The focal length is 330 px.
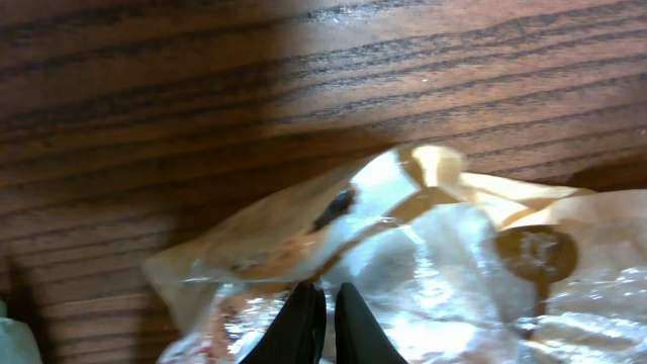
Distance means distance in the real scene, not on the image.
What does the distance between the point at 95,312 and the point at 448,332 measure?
0.369 ft

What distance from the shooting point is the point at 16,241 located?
87 mm

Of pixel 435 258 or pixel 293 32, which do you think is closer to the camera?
pixel 293 32

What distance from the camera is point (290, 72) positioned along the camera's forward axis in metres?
0.082

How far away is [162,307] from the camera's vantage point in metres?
0.104

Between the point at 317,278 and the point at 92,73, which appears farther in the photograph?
the point at 317,278

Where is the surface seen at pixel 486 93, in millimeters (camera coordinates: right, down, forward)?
(47, -26, 94)

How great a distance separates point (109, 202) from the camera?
0.087m

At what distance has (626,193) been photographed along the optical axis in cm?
11.1

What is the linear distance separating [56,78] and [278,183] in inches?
2.24

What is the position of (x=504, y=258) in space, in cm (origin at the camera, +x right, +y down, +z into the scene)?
(6.1, 2.5, 11.0)

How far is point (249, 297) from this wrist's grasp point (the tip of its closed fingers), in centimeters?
2.1

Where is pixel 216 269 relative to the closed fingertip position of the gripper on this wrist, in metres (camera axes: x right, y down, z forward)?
(-0.030, -0.008, 0.000)

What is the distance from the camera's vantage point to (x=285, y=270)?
0.304ft

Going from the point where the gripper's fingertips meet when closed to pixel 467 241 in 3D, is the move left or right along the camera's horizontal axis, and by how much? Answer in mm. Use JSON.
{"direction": "right", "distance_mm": 47}

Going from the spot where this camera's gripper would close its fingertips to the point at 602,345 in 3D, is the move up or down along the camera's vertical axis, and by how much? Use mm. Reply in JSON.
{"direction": "down", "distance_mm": 22}

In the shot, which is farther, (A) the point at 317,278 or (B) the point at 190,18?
(A) the point at 317,278

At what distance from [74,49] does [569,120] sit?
5.39 inches

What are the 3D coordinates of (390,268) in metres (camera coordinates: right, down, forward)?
(0.020, 0.026, 0.098)

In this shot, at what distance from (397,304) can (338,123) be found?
58 millimetres

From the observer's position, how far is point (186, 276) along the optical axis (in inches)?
3.84

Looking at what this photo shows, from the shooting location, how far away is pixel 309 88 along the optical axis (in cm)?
8.4

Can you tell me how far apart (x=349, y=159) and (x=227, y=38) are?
4.4 cm

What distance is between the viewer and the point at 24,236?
8.7cm

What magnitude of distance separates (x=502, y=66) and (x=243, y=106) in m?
0.072
